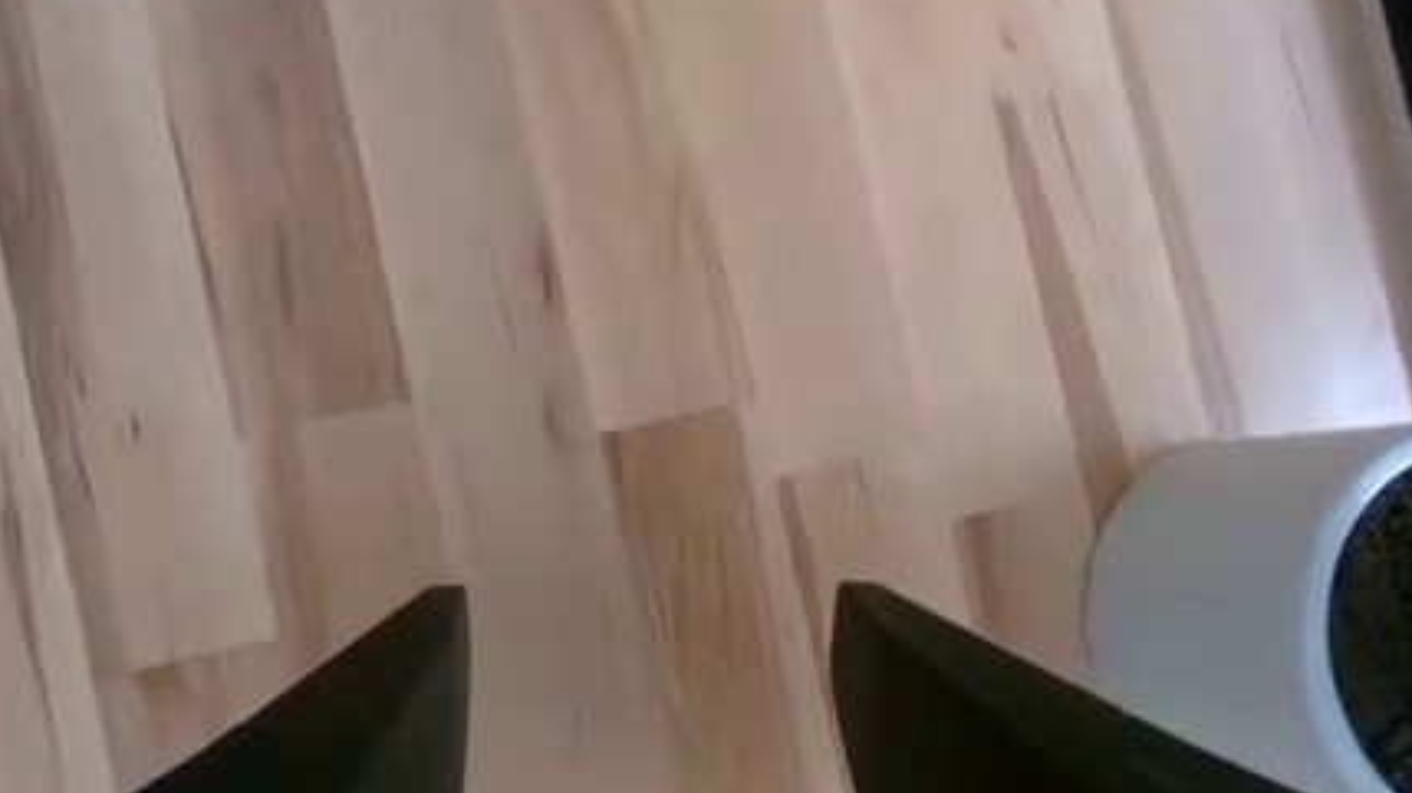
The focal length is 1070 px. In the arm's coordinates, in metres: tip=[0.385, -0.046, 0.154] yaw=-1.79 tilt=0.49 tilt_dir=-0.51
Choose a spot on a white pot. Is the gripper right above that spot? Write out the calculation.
White pot: pixel (1235, 521)
Where the gripper would land: (507, 594)
Gap right in the picture ≈ 0.171 m
Gap up in the picture ≈ 0.020 m
Picture right, in the arm's axes = (cos(yaw), sin(yaw)) = (cos(-1.79), sin(-1.79)) = (-0.217, -0.976)
Picture up, in the arm's axes = (-sin(yaw), cos(yaw)) = (0.976, -0.217)
Move = gap right × picture right + gap up × picture up = 0.171 × (-0.217, -0.976) + 0.020 × (0.976, -0.217) = (-0.018, -0.171) m
Target = tip + move = (0.385, -0.046) + (-0.018, -0.171) = (0.367, -0.217) m
Distance to move = √((-0.018)² + (-0.171)²) = 0.172 m
Lined up (within 0.02 m)? 0.172 ≥ 0.02, so no
